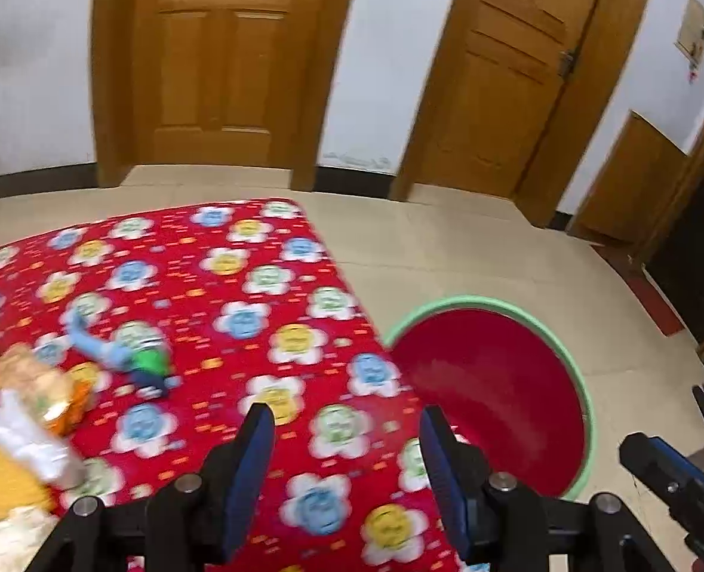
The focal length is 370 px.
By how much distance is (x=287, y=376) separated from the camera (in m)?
0.239

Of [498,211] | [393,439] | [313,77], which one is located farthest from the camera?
[498,211]

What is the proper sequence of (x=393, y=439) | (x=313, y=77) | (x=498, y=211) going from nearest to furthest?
(x=393, y=439), (x=313, y=77), (x=498, y=211)

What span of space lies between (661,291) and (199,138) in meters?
2.902

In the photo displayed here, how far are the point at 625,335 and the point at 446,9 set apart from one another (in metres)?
1.595

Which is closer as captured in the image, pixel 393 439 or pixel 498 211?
pixel 393 439

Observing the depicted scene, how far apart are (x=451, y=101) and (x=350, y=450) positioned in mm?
1751

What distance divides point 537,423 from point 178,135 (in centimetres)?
170.9

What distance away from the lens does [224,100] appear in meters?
1.399

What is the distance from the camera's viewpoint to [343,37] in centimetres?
112.4

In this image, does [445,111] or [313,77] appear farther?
[445,111]

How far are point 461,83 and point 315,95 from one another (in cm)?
73.3

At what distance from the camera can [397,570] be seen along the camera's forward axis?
0.155 meters

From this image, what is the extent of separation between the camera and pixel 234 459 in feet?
0.268

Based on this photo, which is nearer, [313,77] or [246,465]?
[246,465]

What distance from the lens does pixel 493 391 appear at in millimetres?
440

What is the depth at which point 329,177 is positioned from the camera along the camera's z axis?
154.0 centimetres

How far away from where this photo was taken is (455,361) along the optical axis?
0.427 metres

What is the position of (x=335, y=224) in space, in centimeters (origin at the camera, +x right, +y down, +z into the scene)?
(-6.5, -24.3, 142.9)

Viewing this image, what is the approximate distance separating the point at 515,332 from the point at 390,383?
206mm

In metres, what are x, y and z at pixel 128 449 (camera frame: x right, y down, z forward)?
(-0.134, 0.095, 0.174)

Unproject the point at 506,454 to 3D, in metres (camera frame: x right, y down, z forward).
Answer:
(0.212, 0.225, 0.430)

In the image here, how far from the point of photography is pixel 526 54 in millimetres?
1414
